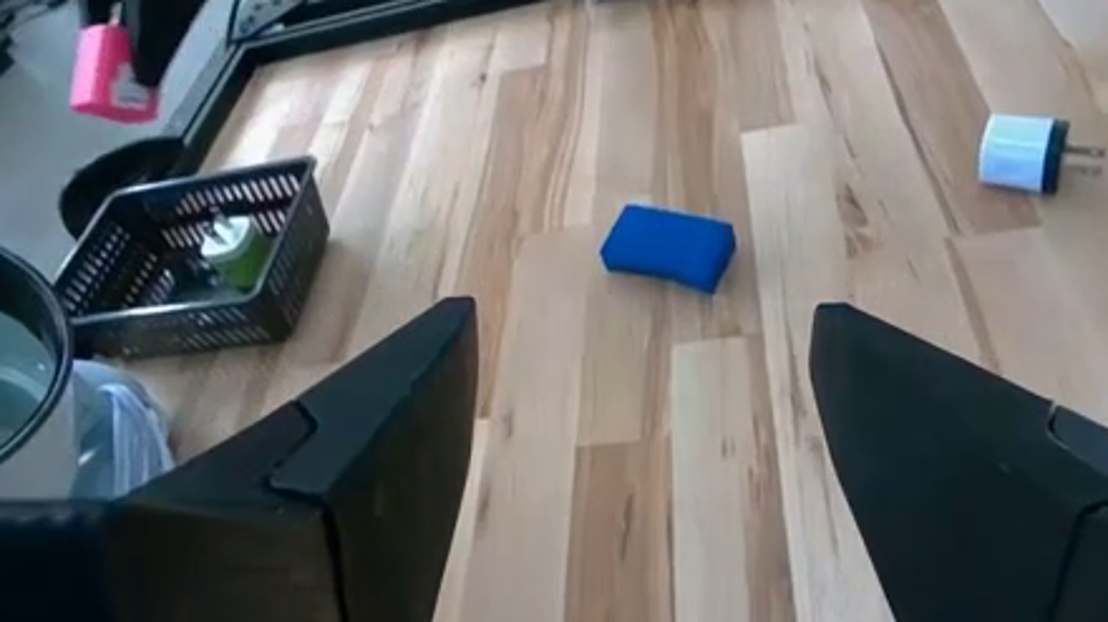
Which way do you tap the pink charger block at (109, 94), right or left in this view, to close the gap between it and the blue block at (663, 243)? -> right
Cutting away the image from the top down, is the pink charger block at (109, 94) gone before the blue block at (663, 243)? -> yes
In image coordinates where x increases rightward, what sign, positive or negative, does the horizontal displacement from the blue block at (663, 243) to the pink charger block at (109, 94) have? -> negative
